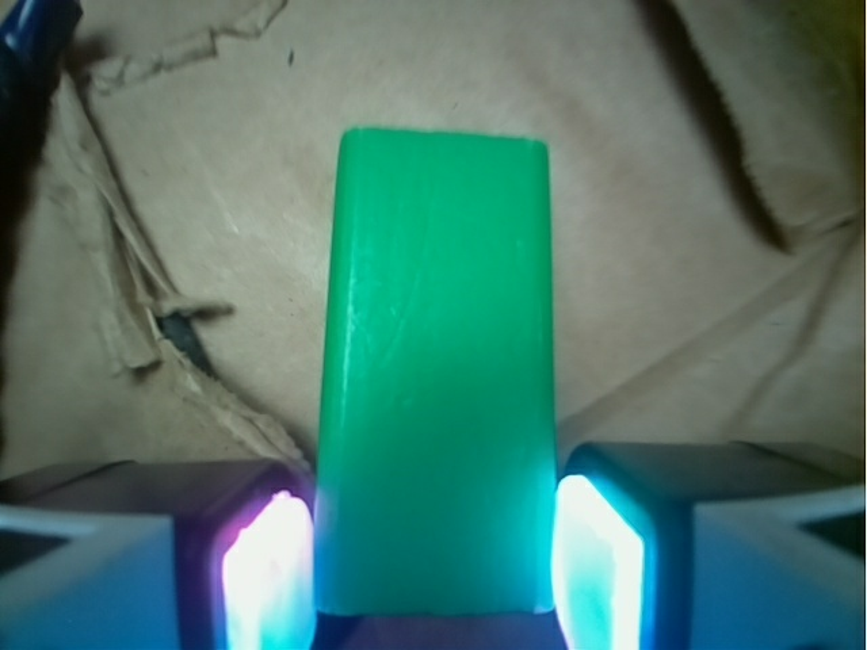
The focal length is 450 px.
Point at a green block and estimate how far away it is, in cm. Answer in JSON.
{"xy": [438, 457], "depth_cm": 5.7}
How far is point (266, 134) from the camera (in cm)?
7.6
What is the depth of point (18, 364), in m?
0.068
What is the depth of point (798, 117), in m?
0.082
